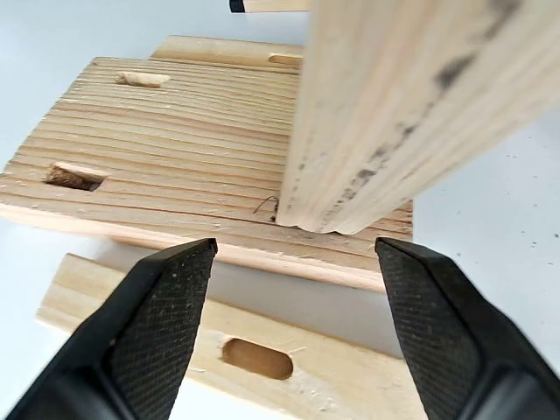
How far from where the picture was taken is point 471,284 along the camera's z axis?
62mm

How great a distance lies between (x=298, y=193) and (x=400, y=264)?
39mm

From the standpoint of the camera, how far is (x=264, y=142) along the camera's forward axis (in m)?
0.153

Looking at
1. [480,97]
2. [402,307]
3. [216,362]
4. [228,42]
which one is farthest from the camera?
[228,42]

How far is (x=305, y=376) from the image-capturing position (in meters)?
0.111

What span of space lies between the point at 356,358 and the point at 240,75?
18.8 centimetres

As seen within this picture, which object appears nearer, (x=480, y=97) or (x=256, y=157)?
(x=480, y=97)

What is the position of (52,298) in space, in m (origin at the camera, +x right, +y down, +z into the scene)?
(-0.119, 0.036, 0.134)

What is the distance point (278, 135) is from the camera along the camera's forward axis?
15.6 centimetres

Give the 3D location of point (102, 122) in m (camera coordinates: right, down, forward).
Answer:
(-0.114, -0.065, 0.164)

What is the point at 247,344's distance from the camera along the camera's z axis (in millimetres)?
119

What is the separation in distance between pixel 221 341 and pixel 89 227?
0.315ft

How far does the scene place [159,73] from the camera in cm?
18.7

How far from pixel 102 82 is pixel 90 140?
0.188 feet

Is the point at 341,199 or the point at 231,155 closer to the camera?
the point at 341,199

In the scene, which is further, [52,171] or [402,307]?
[52,171]

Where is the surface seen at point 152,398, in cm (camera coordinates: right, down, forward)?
(-3.1, 3.9, 6.1)

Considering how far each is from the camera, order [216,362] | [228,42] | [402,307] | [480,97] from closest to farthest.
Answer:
[480,97], [402,307], [216,362], [228,42]

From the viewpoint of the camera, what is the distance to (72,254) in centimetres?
14.3

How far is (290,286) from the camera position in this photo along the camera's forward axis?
13.9 cm

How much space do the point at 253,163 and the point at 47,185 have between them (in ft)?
0.366

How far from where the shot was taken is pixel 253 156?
14.8 cm

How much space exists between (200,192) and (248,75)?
0.334ft
